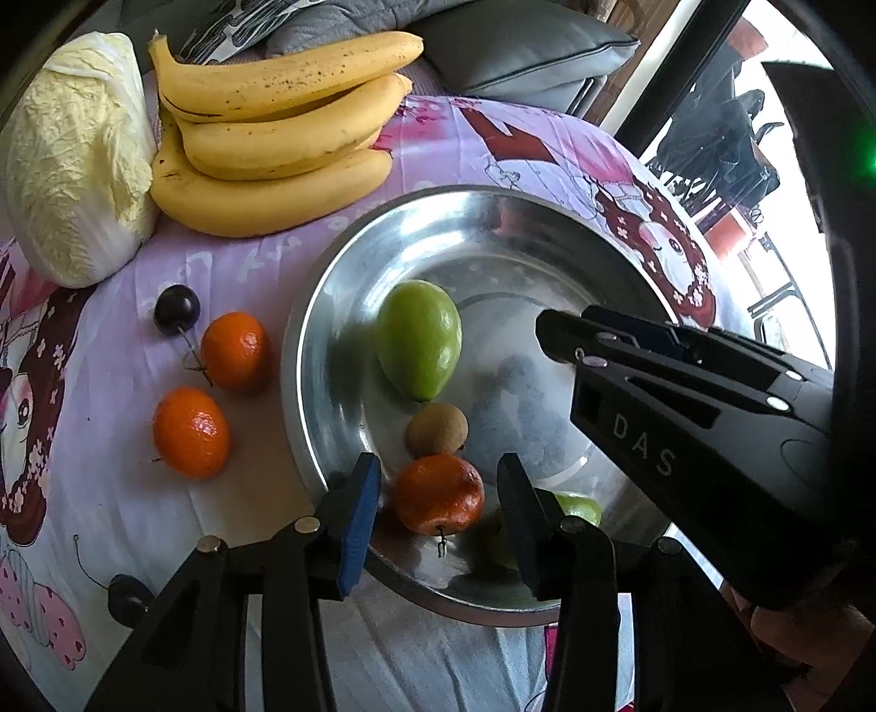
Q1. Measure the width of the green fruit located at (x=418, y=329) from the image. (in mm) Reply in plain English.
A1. For the green fruit located at (x=418, y=329), the width is 39 mm.

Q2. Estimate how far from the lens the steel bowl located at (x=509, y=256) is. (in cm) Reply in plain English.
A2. The steel bowl located at (x=509, y=256) lies at roughly 20.6 cm from the camera.

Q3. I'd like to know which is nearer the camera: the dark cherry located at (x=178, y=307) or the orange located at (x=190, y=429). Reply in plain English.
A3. For the dark cherry located at (x=178, y=307) versus the orange located at (x=190, y=429), closer to the camera is the orange.

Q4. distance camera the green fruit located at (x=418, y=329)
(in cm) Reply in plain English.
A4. The depth of the green fruit located at (x=418, y=329) is 14.0 cm.

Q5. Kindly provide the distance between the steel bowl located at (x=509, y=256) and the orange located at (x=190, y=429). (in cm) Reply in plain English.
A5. The actual distance between the steel bowl located at (x=509, y=256) and the orange located at (x=190, y=429) is close to 20.3 cm.

